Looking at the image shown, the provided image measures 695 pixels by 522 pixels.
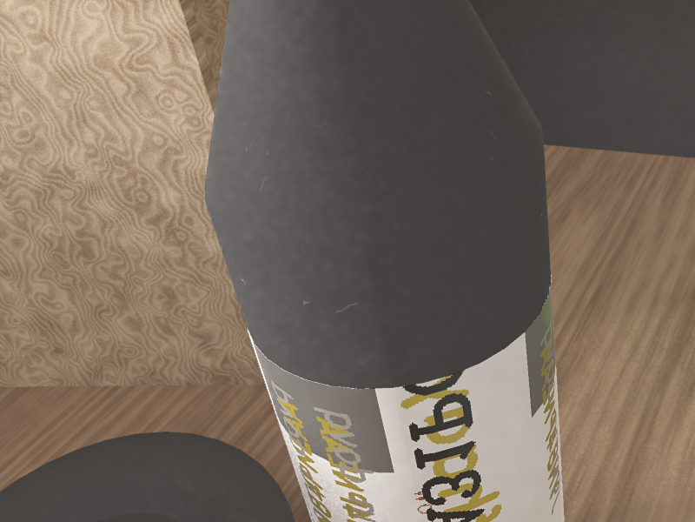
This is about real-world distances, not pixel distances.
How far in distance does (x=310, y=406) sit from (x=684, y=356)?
0.25 metres

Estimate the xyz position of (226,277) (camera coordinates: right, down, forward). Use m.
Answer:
(-0.057, 0.008, 0.361)

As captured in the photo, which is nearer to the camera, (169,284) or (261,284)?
(261,284)

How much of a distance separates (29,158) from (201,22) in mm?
286

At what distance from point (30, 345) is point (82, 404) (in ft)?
0.14

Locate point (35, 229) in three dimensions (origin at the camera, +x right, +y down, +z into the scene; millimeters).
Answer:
(-149, -15, 365)

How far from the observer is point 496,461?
0.18 meters

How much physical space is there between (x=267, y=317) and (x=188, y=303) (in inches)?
8.65

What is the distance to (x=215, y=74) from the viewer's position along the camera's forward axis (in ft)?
2.01

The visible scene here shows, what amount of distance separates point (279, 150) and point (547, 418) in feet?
0.32

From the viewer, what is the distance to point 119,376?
1.361 feet

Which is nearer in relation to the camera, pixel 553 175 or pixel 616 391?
pixel 616 391

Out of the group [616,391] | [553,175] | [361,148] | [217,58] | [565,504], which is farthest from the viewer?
[217,58]

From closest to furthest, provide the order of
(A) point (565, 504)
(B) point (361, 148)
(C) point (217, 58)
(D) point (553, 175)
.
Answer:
(B) point (361, 148), (A) point (565, 504), (D) point (553, 175), (C) point (217, 58)

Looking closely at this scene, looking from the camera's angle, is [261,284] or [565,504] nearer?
[261,284]

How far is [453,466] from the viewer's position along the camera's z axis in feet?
0.57

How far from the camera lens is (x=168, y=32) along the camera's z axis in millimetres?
295

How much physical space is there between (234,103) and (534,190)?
0.06 m

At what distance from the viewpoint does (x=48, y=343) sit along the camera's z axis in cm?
41.0

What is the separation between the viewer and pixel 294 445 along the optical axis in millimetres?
192

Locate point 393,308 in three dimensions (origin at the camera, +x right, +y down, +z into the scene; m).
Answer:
(0.009, 0.009, 0.149)

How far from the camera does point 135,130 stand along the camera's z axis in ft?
1.06

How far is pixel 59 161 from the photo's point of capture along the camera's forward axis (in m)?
0.34
